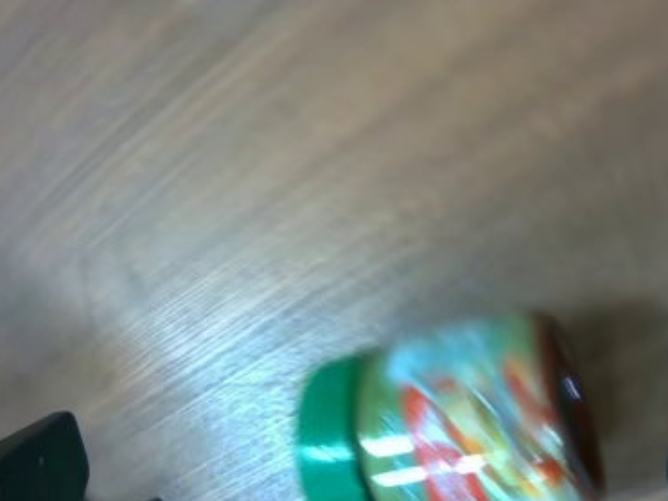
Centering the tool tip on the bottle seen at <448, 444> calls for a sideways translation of 2.1 cm right.
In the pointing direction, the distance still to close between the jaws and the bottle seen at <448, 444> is 5.5 cm.
